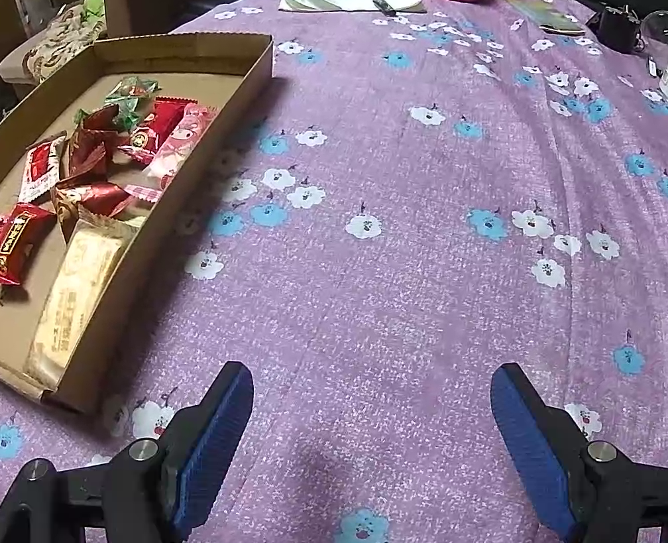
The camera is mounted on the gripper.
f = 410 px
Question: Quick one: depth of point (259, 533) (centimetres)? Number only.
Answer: 13.0

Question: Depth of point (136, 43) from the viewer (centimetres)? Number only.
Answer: 30.5

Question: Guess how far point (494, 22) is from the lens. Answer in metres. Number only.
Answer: 0.406

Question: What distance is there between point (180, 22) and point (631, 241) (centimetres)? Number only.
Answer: 149.4

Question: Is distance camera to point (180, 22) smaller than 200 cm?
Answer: Yes.

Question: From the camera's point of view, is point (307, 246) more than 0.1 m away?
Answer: Yes.

